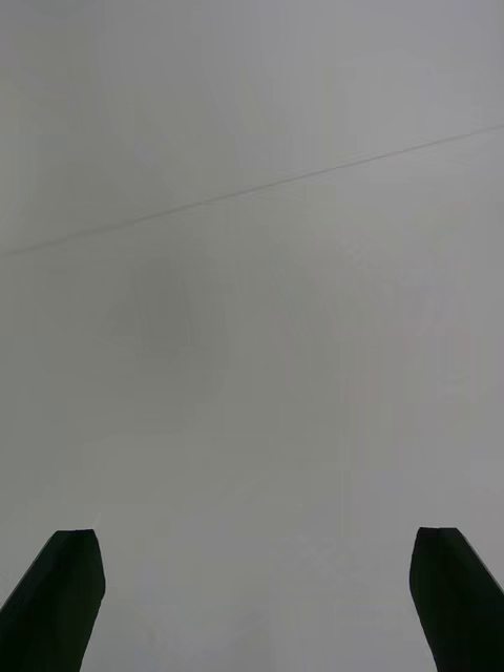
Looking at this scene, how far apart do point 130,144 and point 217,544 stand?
0.283 meters

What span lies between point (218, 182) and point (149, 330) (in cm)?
11.5

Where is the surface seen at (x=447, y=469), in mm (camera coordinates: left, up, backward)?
(-118, -78, -240)

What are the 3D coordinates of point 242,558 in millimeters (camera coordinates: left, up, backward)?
(3, -132, -246)

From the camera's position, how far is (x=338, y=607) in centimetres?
23.5

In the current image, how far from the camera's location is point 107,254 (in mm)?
292

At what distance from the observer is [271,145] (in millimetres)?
290

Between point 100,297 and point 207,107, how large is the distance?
16.0 centimetres

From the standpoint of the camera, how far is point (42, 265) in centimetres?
29.7

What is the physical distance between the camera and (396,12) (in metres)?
0.296

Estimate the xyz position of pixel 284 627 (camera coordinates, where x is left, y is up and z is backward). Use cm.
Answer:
(-2.2, -16.8, -23.7)

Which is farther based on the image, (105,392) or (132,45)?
(132,45)

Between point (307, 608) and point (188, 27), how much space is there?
1.355 ft

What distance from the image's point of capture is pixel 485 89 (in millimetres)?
277

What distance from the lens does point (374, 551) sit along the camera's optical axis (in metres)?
0.237

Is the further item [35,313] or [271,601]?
[35,313]

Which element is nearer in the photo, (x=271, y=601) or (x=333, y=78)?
(x=271, y=601)

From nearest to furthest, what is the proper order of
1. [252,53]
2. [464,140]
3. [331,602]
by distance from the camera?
[331,602] < [464,140] < [252,53]

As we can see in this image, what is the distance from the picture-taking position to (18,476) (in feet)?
0.893

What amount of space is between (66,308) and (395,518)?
252 millimetres

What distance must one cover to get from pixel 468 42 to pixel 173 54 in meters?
0.213

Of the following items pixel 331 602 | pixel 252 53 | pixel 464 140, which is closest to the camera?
pixel 331 602

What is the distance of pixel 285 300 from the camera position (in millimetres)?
270
